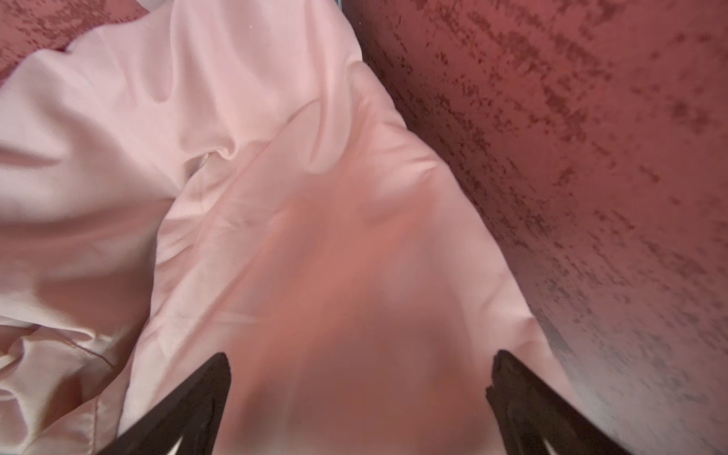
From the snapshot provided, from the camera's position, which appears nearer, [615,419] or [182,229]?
[182,229]

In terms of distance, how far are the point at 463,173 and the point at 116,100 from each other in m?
0.25

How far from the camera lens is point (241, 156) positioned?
0.605 feet

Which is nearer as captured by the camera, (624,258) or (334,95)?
(624,258)

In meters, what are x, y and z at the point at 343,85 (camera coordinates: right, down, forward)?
(-0.013, -0.088, 0.174)

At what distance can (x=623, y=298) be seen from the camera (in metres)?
0.14

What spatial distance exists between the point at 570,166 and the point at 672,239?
4.5cm

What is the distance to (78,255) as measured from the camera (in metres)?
0.16

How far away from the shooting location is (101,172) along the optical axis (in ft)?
0.57

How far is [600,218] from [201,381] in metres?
0.18

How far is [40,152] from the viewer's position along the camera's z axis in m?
0.16

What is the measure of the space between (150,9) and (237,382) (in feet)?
0.83

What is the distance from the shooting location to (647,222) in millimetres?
115

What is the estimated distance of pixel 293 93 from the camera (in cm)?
17.9

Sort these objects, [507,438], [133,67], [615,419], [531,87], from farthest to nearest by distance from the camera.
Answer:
[615,419] → [133,67] → [531,87] → [507,438]

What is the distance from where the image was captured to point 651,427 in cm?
17.5

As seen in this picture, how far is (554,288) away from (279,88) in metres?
0.23

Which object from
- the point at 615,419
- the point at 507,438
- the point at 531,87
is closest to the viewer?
the point at 507,438

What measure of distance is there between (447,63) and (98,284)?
0.25 metres

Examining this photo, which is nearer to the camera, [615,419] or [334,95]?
[334,95]

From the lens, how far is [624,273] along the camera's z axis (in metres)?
0.14

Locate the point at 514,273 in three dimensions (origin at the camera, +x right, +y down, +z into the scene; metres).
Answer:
(0.119, 0.034, 0.217)

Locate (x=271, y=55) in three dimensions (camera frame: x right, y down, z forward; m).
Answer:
(-0.061, -0.106, 0.171)
